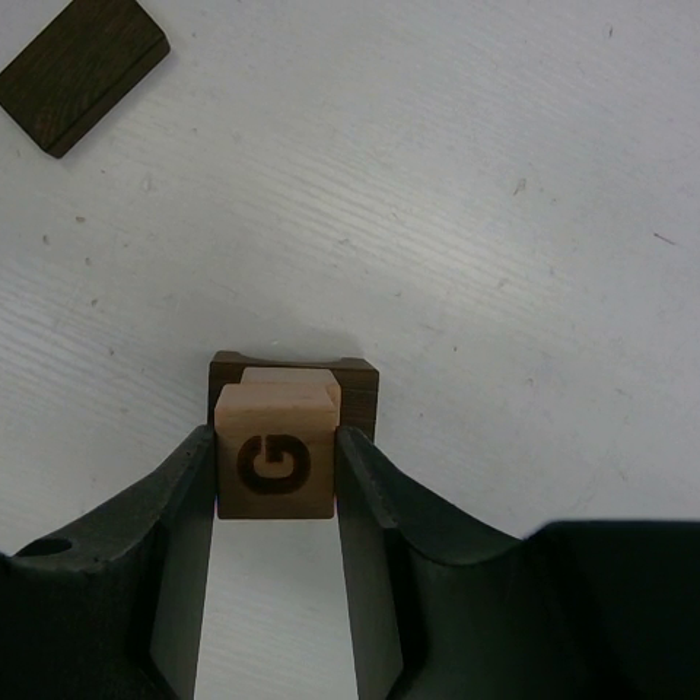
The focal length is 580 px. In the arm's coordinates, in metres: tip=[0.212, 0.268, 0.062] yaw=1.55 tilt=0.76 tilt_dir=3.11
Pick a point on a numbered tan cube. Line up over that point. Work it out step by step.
Numbered tan cube: pixel (274, 429)
Going straight down, the gripper lands at: (279, 428)
Gap right in the image: about -0.001 m
Gap up in the image: about 0.002 m
Image right, in the arm's axes = (cos(yaw), sin(yaw)) = (cos(1.55), sin(1.55)) = (0.021, 1.000)
Image up, in the arm's axes = (-sin(yaw), cos(yaw)) = (-1.000, 0.021)
Move = gap right * image right + gap up * image up = -0.001 * (0.021, 1.000) + 0.002 * (-1.000, 0.021) = (-0.002, -0.001) m
Target = tip + move = (0.212, 0.268) + (-0.002, -0.001) = (0.210, 0.267) m
Length of the move = sqrt((-0.002)^2 + (-0.001)^2) = 0.002 m
Already lined up (within 0.02 m)? 0.002 < 0.02, so yes
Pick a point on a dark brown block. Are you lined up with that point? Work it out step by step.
Dark brown block: pixel (102, 44)
Going straight down, the gripper lands at: (279, 428)
Gap right in the image: about -0.058 m
Gap up in the image: about 0.117 m
Image right, in the arm's axes = (cos(yaw), sin(yaw)) = (cos(1.55), sin(1.55)) = (0.021, 1.000)
Image up, in the arm's axes = (-sin(yaw), cos(yaw)) = (-1.000, 0.021)
Move = gap right * image right + gap up * image up = -0.058 * (0.021, 1.000) + 0.117 * (-1.000, 0.021) = (-0.118, -0.056) m
Target = tip + move = (0.212, 0.268) + (-0.118, -0.056) = (0.094, 0.212) m
Length of the move = sqrt((-0.118)^2 + (-0.056)^2) = 0.131 m
Lined up (within 0.02 m)? 0.131 >= 0.02, so no
